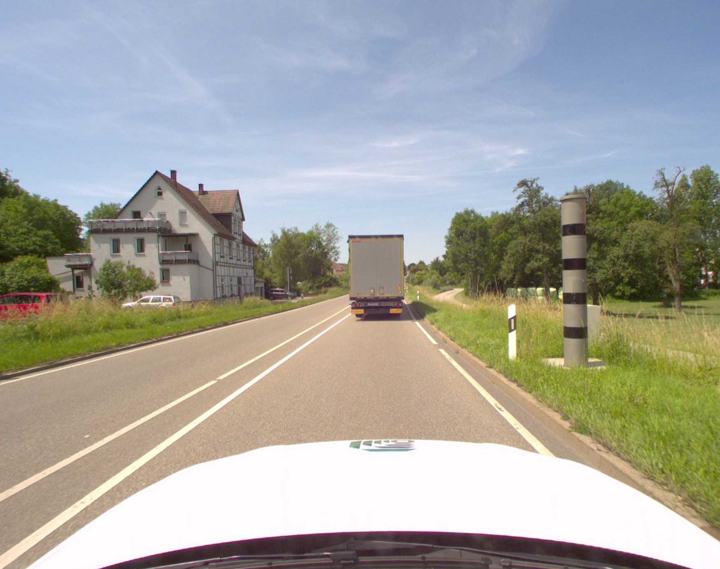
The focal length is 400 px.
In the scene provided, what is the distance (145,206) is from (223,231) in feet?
25.9

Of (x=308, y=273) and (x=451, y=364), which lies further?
(x=308, y=273)

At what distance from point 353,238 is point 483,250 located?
132 ft

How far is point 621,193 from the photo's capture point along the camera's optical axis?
5968 centimetres

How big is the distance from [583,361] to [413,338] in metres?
5.79

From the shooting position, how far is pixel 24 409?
18.0 ft

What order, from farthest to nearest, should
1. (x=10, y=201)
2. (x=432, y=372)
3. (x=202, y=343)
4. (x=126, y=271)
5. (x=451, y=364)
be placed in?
(x=10, y=201) > (x=126, y=271) > (x=202, y=343) > (x=451, y=364) > (x=432, y=372)

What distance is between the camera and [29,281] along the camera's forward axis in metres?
23.9

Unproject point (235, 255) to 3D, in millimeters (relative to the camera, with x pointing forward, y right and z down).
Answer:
(50471, -15347, -3554)

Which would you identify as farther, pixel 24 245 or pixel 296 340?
pixel 24 245

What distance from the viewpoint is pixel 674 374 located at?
5686 millimetres

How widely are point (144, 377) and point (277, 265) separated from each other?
66.4m

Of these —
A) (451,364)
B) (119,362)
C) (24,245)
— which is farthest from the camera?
(24,245)

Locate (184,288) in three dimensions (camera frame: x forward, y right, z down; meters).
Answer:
(40.46, -17.38, 0.37)

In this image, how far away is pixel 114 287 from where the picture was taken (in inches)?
1261

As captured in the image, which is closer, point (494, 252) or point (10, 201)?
point (494, 252)

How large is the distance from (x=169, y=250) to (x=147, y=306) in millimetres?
28785

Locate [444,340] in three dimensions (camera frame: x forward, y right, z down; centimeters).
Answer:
(1114, 237, 157)

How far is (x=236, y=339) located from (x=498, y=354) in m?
8.41

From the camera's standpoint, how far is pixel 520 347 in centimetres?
694

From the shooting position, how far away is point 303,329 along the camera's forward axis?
15.4 metres

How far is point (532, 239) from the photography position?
140ft

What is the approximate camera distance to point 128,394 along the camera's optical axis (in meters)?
6.11
